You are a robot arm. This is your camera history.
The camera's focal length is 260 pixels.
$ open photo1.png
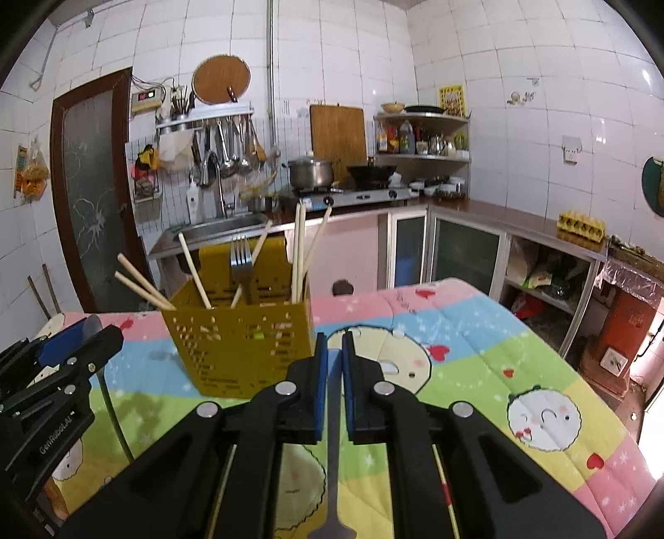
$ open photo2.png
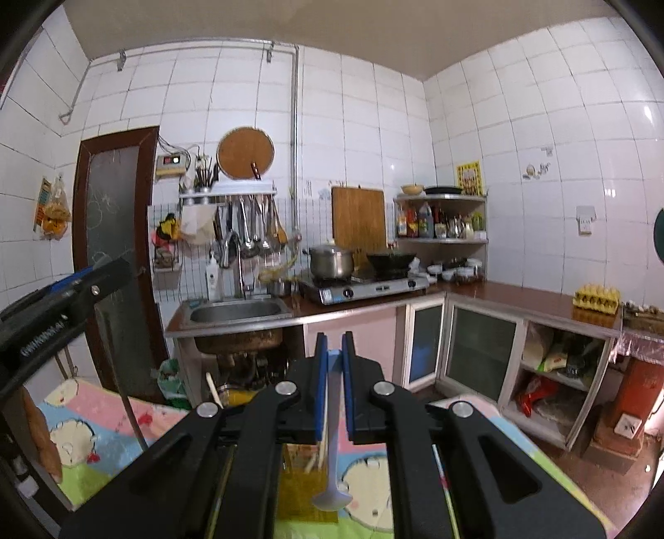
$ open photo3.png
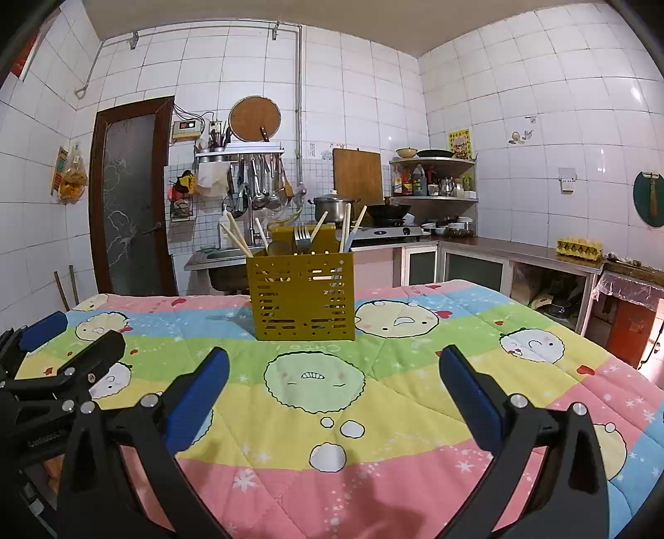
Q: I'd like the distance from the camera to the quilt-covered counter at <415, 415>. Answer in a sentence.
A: The quilt-covered counter at <415, 415> sits about 200 millimeters away.
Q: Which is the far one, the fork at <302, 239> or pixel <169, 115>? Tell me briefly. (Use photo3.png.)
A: Farther: pixel <169, 115>
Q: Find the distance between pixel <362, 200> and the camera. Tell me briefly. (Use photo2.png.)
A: Around 1785 millimeters.
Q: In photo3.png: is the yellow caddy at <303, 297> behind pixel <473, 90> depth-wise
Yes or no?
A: no
